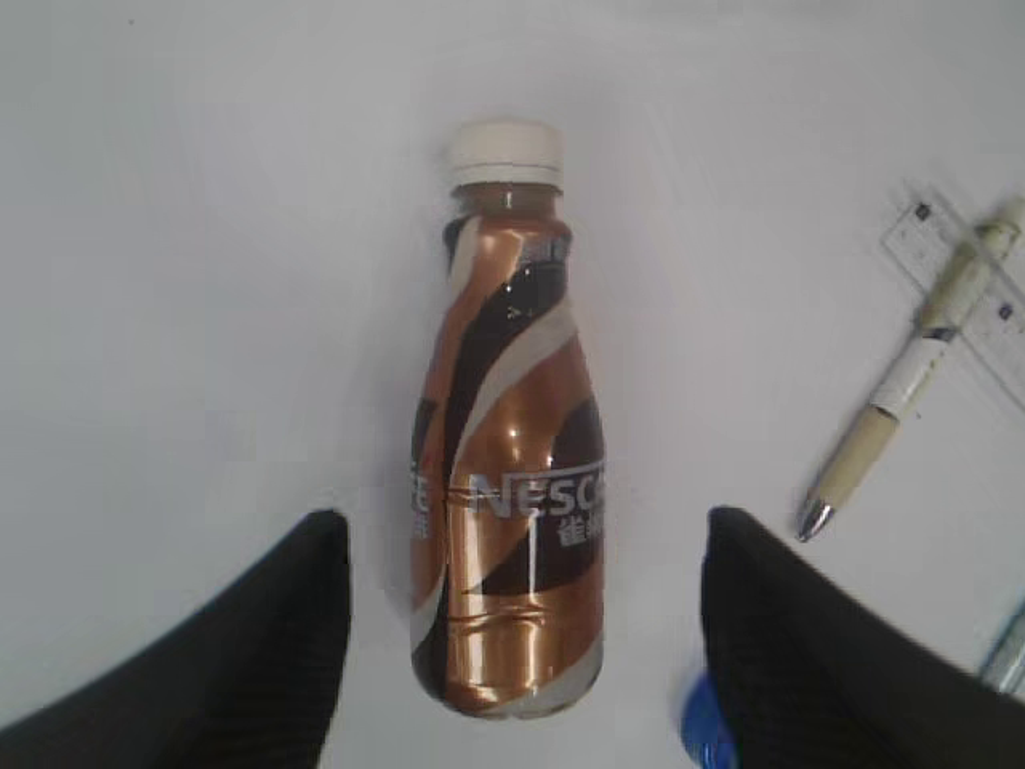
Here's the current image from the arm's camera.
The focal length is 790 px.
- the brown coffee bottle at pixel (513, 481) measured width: 5 centimetres
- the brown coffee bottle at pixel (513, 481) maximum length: 16 centimetres
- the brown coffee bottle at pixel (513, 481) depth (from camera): 21 centimetres
